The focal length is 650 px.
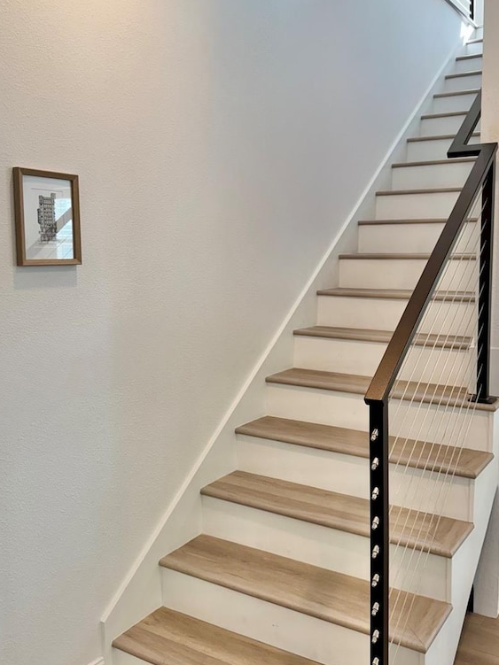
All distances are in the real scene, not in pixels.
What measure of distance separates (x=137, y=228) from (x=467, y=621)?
6.42 ft

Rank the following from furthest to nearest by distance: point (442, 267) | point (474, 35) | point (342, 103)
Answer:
point (474, 35), point (342, 103), point (442, 267)

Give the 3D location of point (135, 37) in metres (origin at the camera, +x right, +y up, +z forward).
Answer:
(-0.38, 0.98, 2.17)

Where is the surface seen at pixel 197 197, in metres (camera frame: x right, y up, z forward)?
(-0.20, 0.52, 2.50)

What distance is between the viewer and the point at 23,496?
1.89m

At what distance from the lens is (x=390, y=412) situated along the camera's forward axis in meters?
2.50

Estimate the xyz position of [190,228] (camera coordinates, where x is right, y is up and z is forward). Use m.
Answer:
(-0.23, 0.40, 2.48)

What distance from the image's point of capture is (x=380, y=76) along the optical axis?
155 inches

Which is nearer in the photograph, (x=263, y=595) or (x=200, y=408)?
(x=263, y=595)

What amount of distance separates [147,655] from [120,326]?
3.53 ft

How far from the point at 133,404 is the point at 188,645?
0.82m

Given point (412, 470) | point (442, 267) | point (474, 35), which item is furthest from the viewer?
point (474, 35)

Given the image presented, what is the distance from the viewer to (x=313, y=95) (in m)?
3.28

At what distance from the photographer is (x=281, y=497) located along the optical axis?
2.48 m

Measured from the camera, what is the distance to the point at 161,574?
2414mm

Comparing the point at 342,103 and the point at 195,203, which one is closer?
the point at 195,203

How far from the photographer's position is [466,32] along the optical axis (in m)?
5.09

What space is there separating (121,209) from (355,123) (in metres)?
1.99

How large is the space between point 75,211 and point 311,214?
1596mm

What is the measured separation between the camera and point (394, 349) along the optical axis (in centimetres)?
161

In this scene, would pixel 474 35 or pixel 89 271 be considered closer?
pixel 89 271

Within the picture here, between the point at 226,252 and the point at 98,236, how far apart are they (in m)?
0.72

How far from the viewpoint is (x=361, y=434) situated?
8.73 feet
